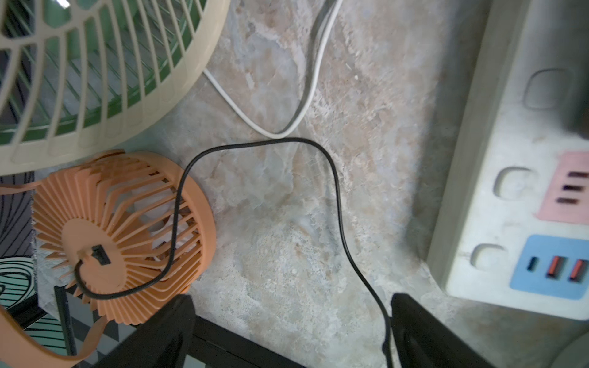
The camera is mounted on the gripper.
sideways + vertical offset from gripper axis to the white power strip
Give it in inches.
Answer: 4.8 right; 0.2 up
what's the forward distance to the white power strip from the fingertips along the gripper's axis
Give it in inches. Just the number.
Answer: 0.9
